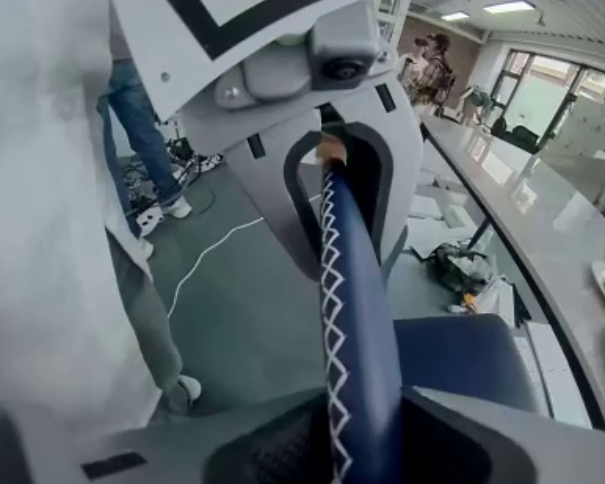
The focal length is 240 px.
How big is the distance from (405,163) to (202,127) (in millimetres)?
102

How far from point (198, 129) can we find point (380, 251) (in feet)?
0.39

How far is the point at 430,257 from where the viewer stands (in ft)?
3.99

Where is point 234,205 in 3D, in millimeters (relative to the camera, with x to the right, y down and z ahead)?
(-429, -226, 1536)

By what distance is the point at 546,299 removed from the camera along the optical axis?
173 mm

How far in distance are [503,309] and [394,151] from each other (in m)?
1.32

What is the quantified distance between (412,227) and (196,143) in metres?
1.51

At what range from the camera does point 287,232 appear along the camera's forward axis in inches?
5.32

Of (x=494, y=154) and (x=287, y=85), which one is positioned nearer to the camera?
(x=287, y=85)

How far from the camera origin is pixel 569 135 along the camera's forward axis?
1872mm

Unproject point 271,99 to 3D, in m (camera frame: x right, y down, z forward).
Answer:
(-0.015, -0.059, 0.096)

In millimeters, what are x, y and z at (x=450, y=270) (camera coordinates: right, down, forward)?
(763, 136, 1062)

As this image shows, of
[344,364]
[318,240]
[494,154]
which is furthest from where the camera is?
[494,154]

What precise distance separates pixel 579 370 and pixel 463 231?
1.41m

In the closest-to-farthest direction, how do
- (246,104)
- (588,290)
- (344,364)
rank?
(344,364), (246,104), (588,290)

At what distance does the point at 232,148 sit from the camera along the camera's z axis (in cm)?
11.6

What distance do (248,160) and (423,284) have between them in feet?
3.96

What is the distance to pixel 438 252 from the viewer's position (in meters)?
1.16

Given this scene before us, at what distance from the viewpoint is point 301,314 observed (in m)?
1.02

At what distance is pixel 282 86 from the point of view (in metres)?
0.09

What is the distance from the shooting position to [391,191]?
127 mm

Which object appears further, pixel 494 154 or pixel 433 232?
pixel 433 232

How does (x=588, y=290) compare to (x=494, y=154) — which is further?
(x=494, y=154)
